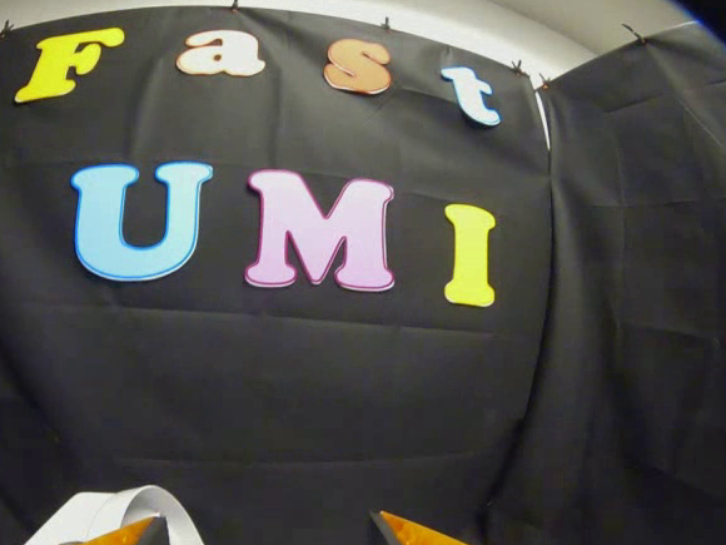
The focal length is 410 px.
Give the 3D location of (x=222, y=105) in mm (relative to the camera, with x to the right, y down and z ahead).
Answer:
(-321, -505, 927)

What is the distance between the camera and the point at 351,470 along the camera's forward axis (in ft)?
2.889

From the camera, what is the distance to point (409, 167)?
3.523 ft

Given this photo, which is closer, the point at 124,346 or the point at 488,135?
the point at 124,346

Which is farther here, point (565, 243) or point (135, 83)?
point (565, 243)

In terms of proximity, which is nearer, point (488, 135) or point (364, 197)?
point (364, 197)

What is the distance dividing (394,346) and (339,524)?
21.64 inches

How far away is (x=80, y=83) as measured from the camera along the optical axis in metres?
0.809

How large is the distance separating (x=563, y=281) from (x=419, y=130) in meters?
0.642

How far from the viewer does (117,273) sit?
2.502 ft

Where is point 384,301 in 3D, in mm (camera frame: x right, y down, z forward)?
(52, 75, 962)

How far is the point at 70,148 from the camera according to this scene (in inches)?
30.63

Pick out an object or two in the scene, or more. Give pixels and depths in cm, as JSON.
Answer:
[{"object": "black cloth wall", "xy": [263, 412], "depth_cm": 81.7}]

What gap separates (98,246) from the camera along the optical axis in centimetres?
75.9

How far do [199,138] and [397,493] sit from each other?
3.742 feet

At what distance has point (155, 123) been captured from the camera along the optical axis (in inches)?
33.87

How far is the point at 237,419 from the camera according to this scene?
0.795 metres

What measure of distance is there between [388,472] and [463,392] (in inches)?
12.10
